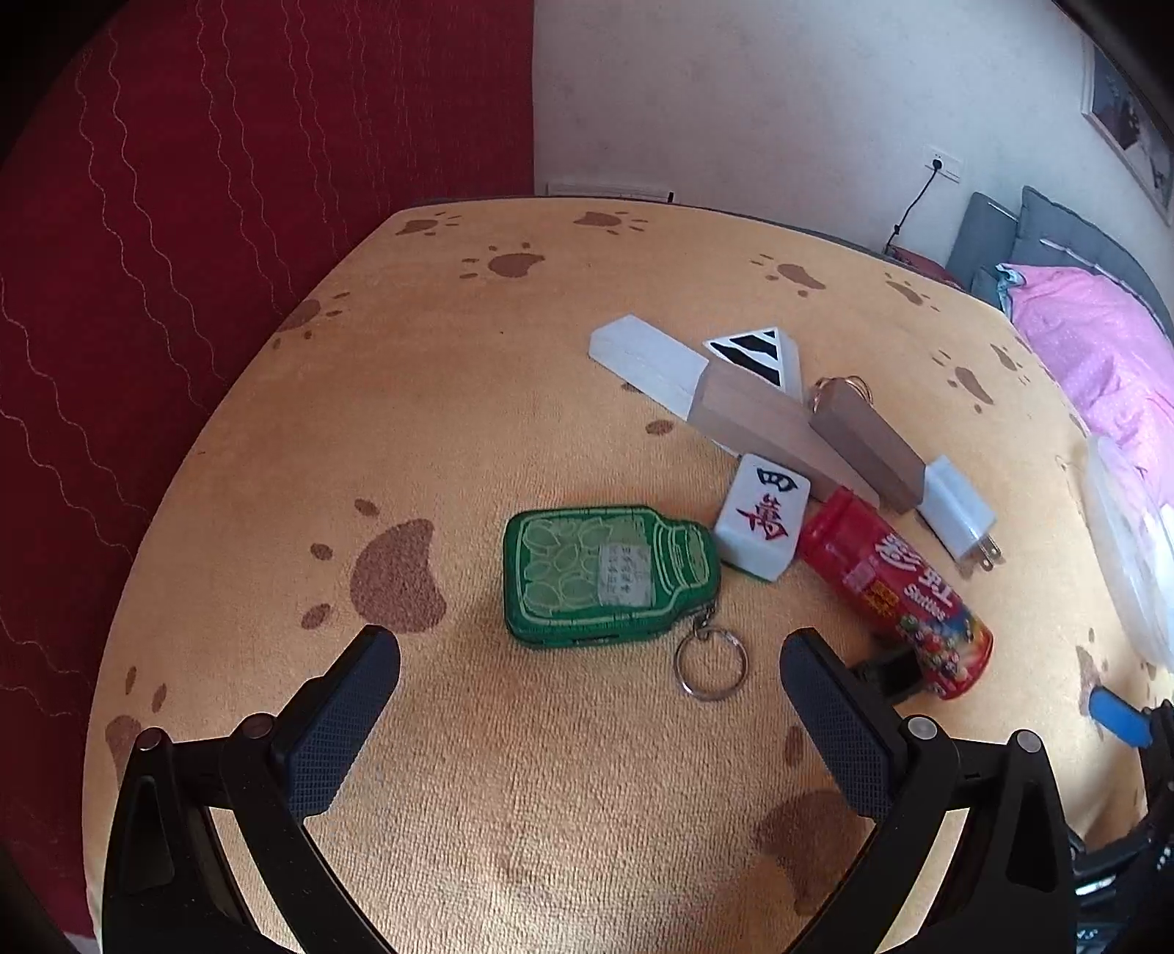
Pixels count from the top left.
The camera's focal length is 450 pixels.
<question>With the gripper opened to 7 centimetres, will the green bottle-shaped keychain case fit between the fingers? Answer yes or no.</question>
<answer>Yes.</answer>
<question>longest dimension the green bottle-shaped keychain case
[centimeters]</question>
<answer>About 6.5 centimetres.</answer>
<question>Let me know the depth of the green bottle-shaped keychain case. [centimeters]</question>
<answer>It's about 13.1 centimetres away.</answer>
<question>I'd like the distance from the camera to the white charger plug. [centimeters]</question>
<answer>Close to 14.9 centimetres.</answer>
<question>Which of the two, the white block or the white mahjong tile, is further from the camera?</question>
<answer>the white block</answer>
